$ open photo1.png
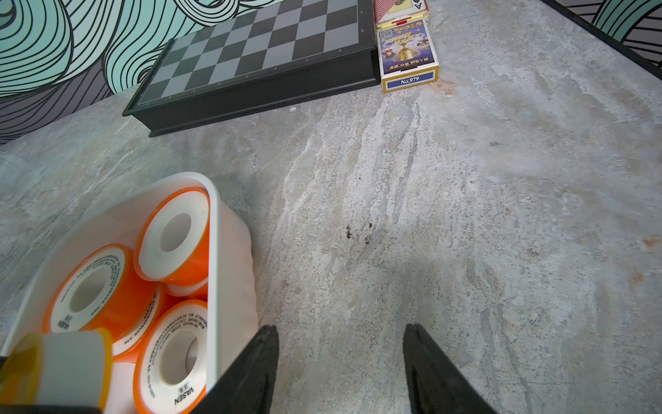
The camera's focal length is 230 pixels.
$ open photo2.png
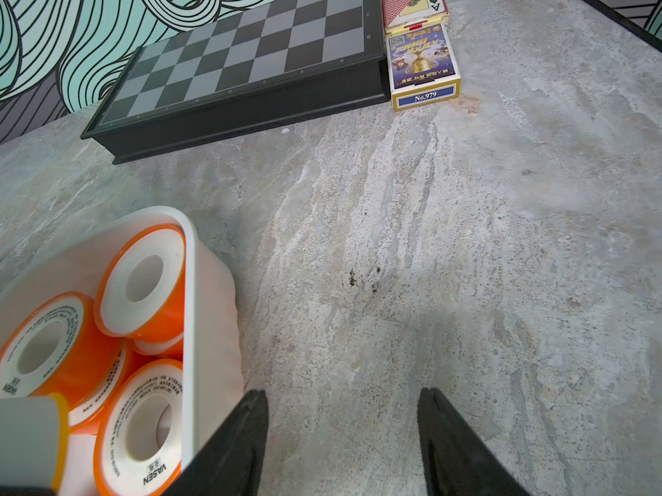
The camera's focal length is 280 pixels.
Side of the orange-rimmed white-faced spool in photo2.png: left.
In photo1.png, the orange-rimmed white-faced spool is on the left.
